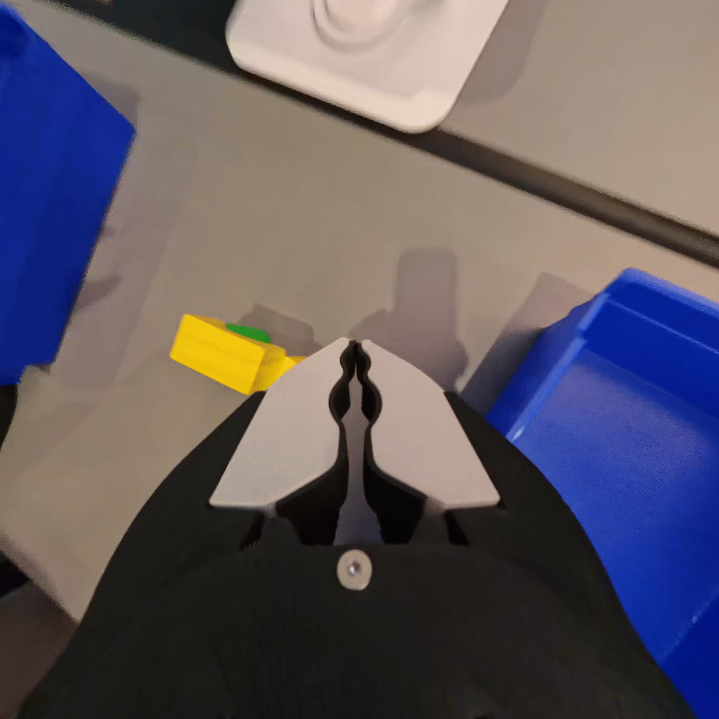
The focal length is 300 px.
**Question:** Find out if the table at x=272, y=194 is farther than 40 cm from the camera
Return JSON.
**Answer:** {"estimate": false}

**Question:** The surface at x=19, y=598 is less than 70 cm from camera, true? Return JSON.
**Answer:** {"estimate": true}

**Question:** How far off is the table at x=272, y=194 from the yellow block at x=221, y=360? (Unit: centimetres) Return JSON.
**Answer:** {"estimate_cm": 17.8}

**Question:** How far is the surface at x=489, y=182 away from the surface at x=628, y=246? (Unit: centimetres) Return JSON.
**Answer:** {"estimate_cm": 11.1}

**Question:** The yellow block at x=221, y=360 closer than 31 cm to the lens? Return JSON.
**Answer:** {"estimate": true}

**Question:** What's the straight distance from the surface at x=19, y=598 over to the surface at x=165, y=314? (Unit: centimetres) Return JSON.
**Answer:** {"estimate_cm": 42.4}

